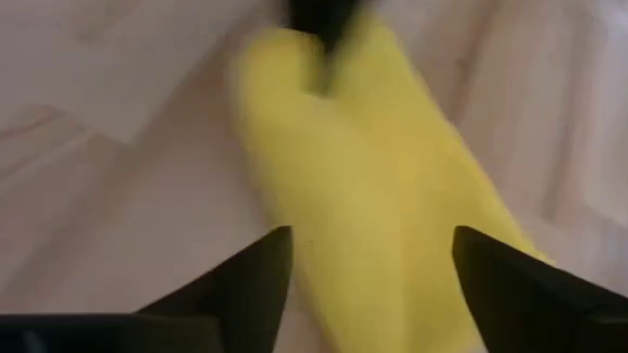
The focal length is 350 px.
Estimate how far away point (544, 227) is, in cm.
20.0
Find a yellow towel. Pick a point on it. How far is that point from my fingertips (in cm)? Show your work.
Where the fingertips would meet: at (378, 239), depth ≈ 10.9 cm
Yellow towel: at (369, 211), depth ≈ 17.4 cm
Forward = object depth - fingertip depth = 17.4 - 10.9 = 6.5 cm
Right of the fingertips ≈ 0.2 cm
Down from the fingertips ≈ -0.3 cm
Straight-line distance = sqrt(forward^2 + right^2 + down^2) = sqrt(6.5^2 + 0.2^2 + (-0.3)^2) = 6.5 cm
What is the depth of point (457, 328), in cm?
16.8
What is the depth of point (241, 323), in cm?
6.6
